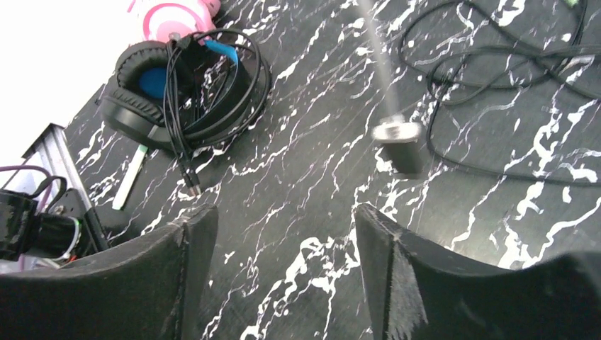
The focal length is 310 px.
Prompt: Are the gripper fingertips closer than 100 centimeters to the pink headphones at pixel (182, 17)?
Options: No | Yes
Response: Yes

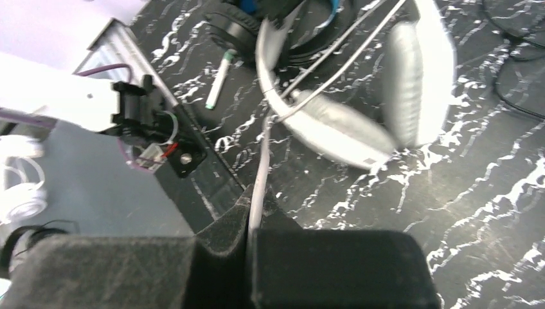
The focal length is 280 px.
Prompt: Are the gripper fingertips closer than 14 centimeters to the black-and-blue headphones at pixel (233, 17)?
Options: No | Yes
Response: No

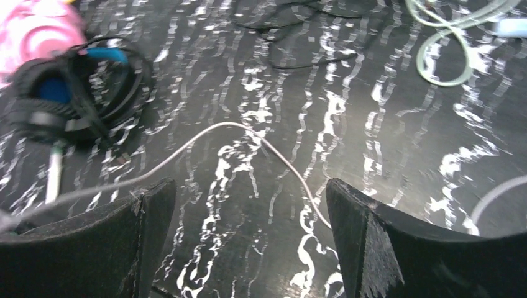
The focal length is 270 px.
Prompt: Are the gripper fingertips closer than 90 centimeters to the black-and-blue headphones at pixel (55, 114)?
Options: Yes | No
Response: Yes

